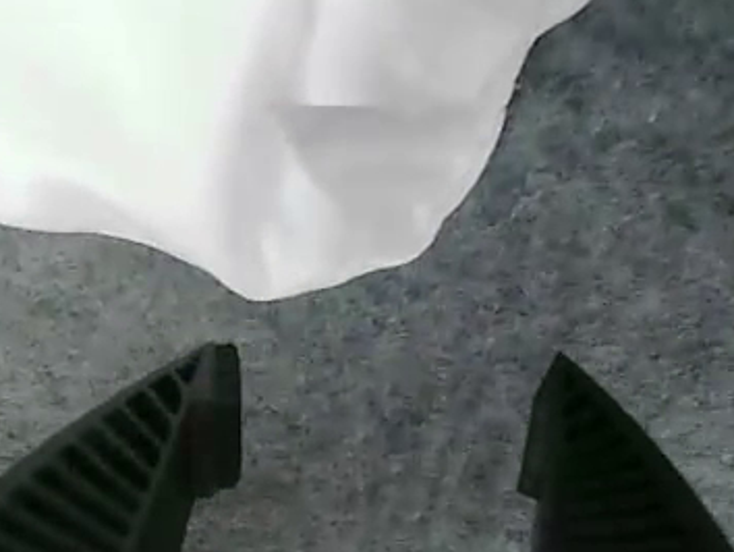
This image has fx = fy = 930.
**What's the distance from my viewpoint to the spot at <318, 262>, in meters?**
The depth of the spot at <318, 262> is 0.147 m.

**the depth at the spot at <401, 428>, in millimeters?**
From where the picture was taken, the spot at <401, 428> is about 196 mm away.

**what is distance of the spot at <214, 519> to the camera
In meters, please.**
The distance from the camera to the spot at <214, 519> is 0.212 m.

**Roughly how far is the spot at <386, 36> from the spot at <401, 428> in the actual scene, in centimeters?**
Taking depth into account, the spot at <386, 36> and the spot at <401, 428> are 9.2 cm apart.

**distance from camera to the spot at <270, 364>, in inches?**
The spot at <270, 364> sits 7.4 in from the camera.

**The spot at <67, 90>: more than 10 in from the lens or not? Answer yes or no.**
no

